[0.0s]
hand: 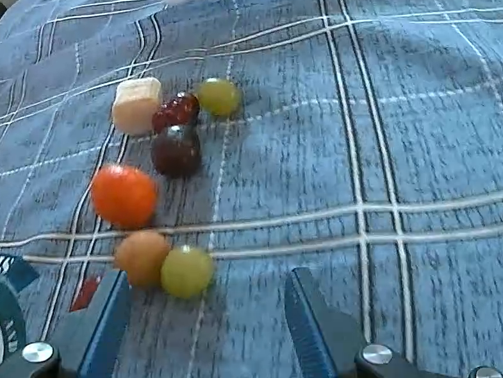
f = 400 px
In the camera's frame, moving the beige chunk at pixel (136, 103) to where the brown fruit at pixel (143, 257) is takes 0.6 inches right, 3.1 inches down and 2.7 inches back.
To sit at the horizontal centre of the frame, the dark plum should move right.
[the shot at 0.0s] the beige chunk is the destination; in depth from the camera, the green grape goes farther
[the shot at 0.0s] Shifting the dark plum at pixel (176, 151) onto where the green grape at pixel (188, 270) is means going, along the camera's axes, 0.3 inches right, 2.0 inches down and 1.7 inches back.
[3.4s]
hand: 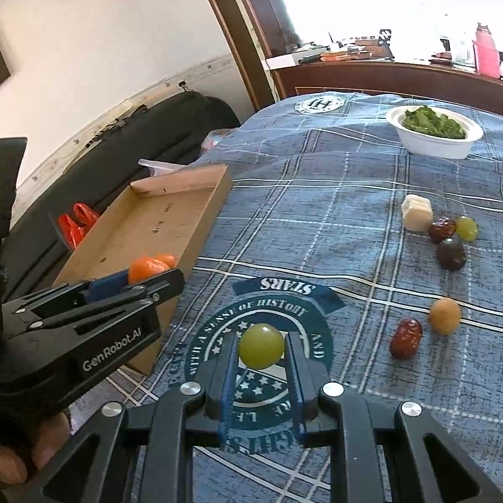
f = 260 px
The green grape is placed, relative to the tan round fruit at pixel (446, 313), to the left in this shot.
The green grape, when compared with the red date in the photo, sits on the left.
